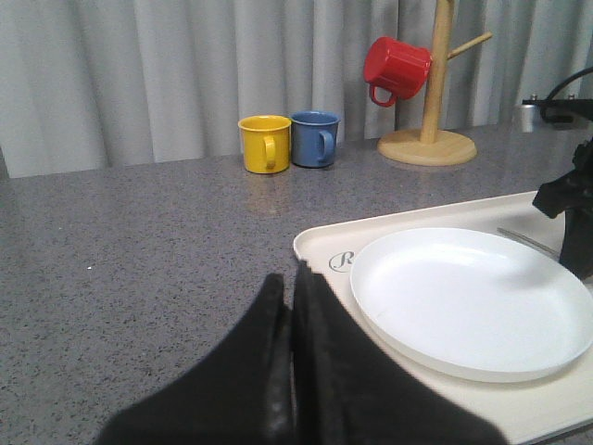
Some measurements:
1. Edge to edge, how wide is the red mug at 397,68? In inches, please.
4
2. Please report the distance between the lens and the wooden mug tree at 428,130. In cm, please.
71
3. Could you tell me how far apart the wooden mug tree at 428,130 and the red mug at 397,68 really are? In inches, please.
5
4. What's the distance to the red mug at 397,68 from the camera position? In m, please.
0.62
